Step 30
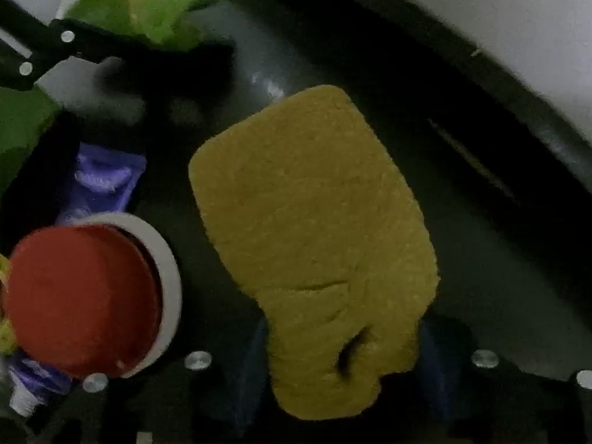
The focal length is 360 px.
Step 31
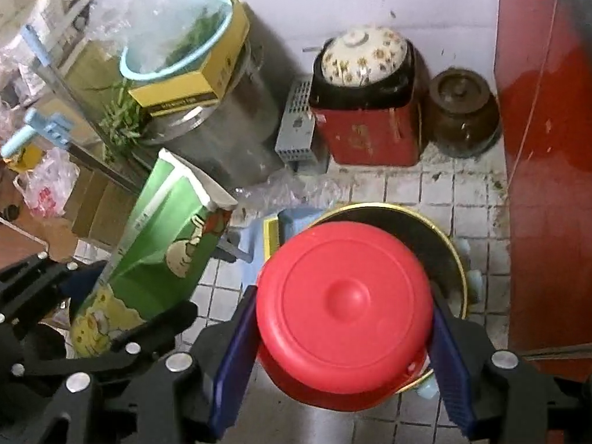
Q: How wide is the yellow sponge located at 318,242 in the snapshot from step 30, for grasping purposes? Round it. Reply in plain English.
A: The yellow sponge located at 318,242 in the snapshot from step 30: about 6 centimetres.
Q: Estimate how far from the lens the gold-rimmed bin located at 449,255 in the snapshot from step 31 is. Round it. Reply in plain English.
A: It's 42 centimetres away.
